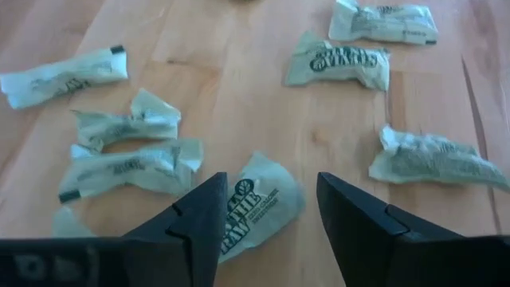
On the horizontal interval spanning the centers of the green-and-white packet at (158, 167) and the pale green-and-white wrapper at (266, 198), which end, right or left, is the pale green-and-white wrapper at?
right

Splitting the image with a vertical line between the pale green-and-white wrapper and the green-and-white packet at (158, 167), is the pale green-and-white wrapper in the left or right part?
right

